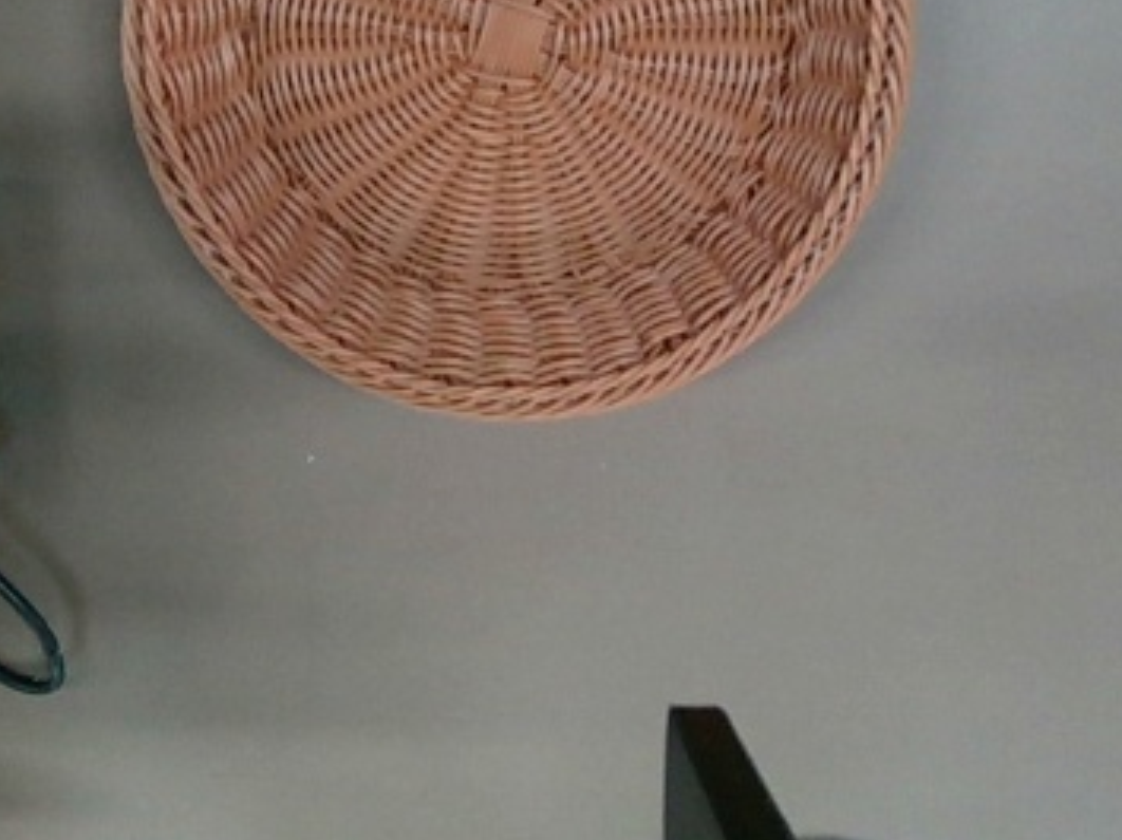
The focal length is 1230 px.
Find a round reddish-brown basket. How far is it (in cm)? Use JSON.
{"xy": [518, 30], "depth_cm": 48.9}
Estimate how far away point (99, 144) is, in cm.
53.1
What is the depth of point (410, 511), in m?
0.573
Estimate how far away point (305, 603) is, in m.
0.590
